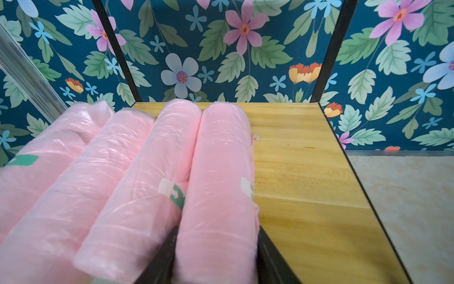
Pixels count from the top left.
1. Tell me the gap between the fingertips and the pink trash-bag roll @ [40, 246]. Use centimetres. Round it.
The gap is 9 cm.
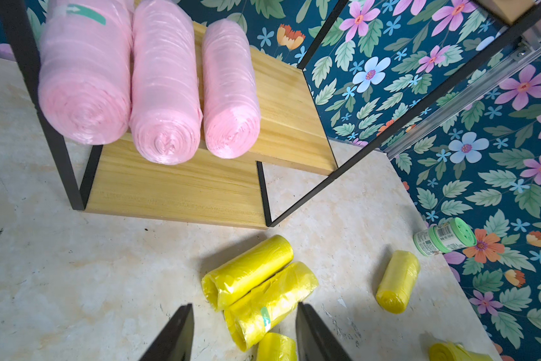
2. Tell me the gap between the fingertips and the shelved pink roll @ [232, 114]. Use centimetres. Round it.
The gap is 12 cm.
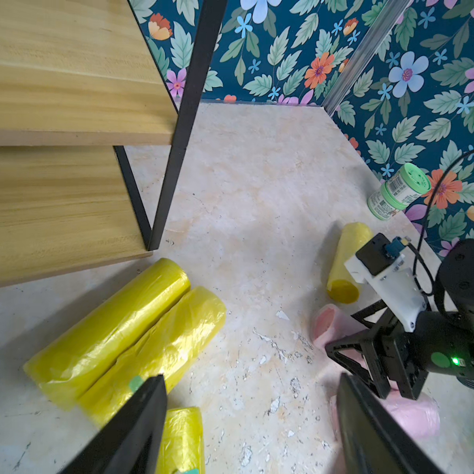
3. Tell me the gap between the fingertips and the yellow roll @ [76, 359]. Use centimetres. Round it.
The gap is 19 cm.
